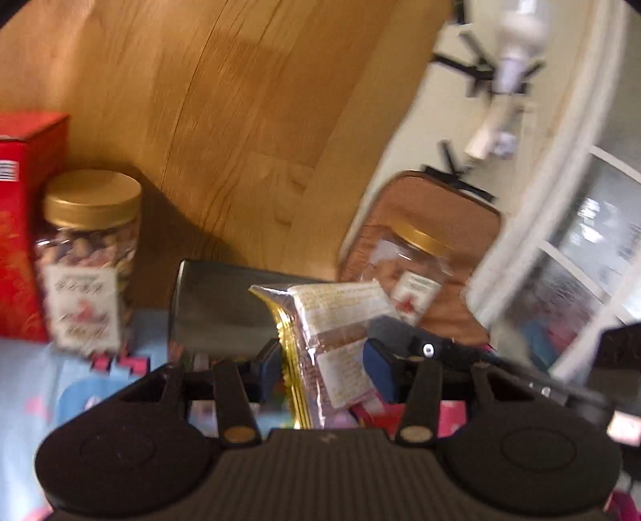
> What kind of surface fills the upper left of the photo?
It is a smooth, brown surface that looks like wood.
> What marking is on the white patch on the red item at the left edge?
A barcode-like set of dark lines
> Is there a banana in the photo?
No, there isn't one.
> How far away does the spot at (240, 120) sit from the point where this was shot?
27.8 cm.
